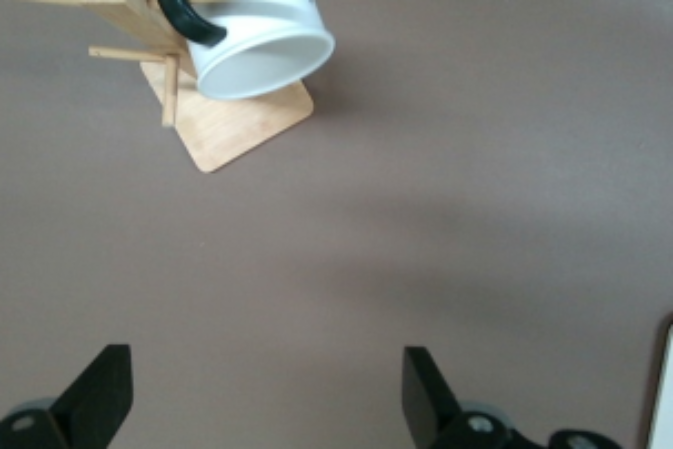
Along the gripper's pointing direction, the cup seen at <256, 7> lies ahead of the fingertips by 4.2 in.
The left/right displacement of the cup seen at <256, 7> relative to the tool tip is 0.5 in left.
